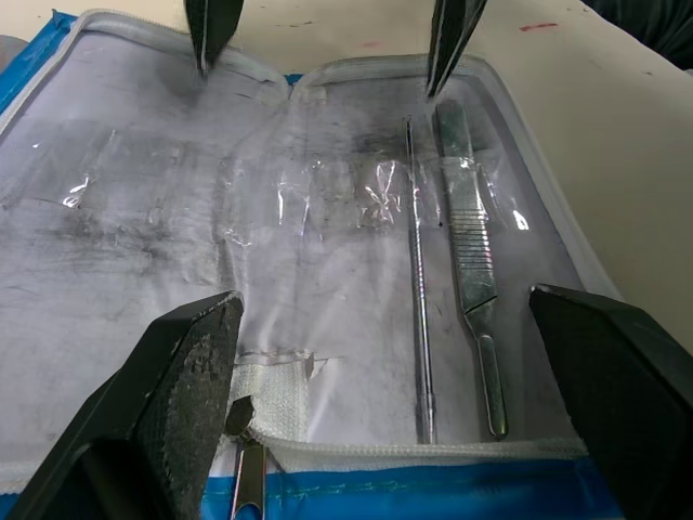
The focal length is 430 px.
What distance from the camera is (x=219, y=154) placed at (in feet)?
0.441

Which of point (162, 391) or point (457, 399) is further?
point (457, 399)

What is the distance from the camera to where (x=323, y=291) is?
10.6cm

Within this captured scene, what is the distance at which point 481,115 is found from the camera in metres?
0.146

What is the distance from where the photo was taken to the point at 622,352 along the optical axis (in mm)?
67

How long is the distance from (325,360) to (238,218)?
4.7cm

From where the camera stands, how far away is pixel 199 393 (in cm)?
7.3

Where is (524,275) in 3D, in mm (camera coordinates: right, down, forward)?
(44, 4, 106)

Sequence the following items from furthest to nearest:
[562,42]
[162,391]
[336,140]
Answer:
1. [562,42]
2. [336,140]
3. [162,391]

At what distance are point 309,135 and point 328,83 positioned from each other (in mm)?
28

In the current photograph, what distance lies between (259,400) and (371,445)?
0.082ft

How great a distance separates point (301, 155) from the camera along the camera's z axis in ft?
0.442

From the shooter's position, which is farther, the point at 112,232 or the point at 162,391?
the point at 112,232

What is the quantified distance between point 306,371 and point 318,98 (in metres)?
0.102

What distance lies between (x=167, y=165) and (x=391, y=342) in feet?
0.280

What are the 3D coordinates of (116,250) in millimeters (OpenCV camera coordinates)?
(-58, -2, 107)

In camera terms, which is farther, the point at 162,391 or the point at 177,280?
the point at 177,280

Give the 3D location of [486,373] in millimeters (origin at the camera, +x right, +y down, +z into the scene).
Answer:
(30, 24, 93)

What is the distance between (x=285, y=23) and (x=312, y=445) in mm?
199

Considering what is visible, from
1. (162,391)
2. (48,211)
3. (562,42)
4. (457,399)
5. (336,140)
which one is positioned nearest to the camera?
(162,391)

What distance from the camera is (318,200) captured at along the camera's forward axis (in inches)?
4.79

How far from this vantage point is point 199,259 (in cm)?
10.9

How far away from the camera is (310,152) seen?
13.7 cm
